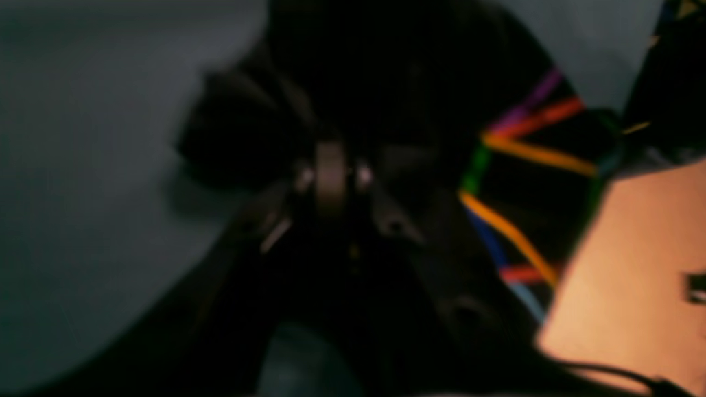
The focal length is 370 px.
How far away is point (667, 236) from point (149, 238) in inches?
71.64

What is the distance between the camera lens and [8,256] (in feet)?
0.493

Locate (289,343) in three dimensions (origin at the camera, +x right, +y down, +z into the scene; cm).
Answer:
(-3.2, 7.2, 18.5)

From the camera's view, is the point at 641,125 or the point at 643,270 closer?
the point at 641,125

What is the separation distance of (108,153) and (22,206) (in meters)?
0.042

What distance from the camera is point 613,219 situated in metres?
1.380

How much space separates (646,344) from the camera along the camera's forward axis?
133.9 cm

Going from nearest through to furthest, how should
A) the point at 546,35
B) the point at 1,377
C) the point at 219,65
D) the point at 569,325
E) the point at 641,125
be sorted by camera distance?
the point at 1,377, the point at 219,65, the point at 546,35, the point at 641,125, the point at 569,325

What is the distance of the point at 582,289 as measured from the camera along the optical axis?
4.171ft

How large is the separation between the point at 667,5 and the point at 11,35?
1002 millimetres

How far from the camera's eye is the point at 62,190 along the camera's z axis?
16.1cm

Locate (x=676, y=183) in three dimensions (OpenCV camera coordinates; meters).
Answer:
(1.275, -0.060, 1.539)

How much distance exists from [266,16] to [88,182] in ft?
0.422

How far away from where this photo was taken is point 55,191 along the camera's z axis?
0.527ft

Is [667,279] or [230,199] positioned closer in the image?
[230,199]

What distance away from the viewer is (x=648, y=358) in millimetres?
1331

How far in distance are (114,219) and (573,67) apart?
12.46 inches

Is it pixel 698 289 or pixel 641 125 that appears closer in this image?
pixel 641 125

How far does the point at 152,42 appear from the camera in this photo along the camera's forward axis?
18.6 cm

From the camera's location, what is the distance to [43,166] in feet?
0.527

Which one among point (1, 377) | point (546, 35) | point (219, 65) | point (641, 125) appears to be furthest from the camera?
point (641, 125)

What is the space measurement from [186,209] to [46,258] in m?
0.062

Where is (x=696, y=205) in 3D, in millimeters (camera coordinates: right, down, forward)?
(1373, 28, 1559)
